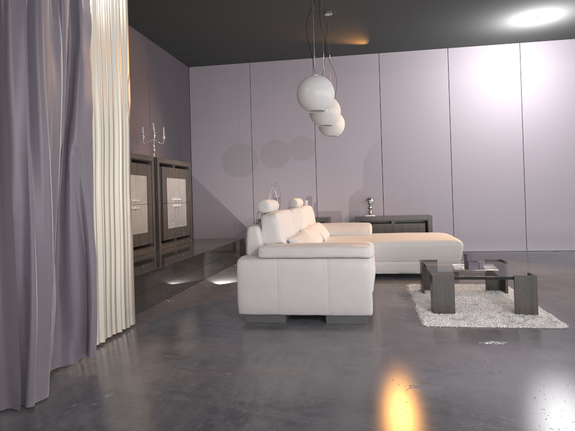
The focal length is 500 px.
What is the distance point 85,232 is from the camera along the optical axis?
2.64m

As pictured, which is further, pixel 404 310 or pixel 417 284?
pixel 417 284

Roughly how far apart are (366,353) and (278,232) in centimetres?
123

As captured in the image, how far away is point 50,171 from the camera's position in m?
2.28

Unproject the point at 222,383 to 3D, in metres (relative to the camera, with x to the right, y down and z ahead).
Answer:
(-0.31, 0.91, 2.36)

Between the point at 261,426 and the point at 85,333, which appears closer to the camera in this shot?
the point at 261,426

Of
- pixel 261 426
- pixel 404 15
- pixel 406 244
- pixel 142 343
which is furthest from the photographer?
pixel 404 15

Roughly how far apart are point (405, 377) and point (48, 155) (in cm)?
196

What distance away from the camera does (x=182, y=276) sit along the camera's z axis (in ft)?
15.7

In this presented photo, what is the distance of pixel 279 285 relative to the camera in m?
3.42

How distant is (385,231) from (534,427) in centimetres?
524

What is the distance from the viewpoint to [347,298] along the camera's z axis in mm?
3342

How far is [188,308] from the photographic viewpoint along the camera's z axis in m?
4.00

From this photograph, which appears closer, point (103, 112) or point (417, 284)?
point (103, 112)

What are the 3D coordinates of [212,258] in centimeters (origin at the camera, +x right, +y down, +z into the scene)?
(-86, 78, 570)

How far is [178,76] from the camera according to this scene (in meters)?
7.55

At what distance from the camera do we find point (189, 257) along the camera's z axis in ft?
16.3

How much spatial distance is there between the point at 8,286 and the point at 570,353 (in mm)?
2761

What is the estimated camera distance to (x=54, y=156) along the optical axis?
7.91 feet

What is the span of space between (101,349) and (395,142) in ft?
18.1

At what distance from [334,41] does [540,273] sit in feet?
12.8

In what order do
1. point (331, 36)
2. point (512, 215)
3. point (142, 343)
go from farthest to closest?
point (512, 215) > point (331, 36) > point (142, 343)

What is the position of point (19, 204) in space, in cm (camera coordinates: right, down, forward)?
(-116, 6, 215)
